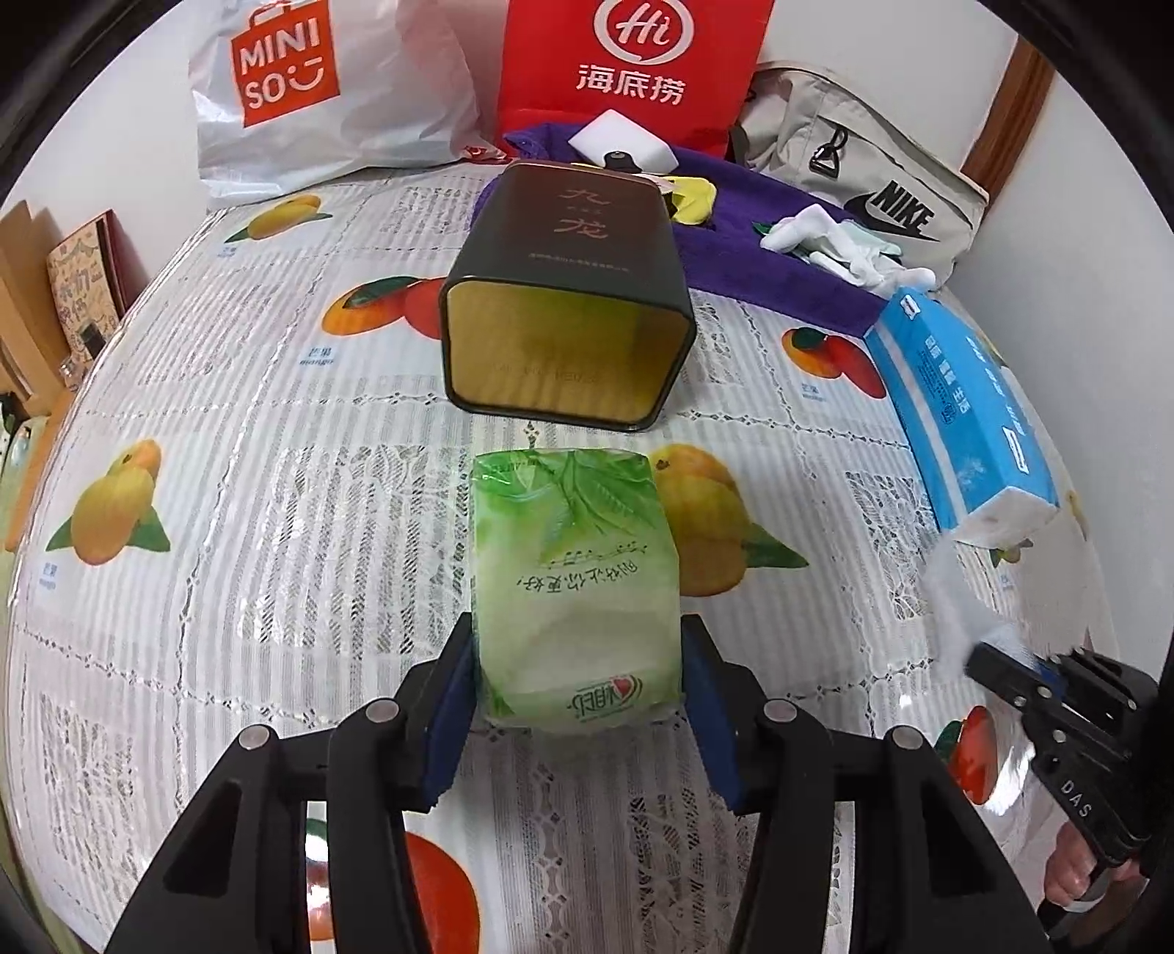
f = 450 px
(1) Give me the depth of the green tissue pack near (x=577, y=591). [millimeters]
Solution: Around 108 mm
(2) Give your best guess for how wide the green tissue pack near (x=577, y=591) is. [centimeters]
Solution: Around 5.1 cm
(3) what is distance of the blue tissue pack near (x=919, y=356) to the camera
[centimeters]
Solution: Around 20.3 cm
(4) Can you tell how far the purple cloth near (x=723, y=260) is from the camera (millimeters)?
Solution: Around 221 mm
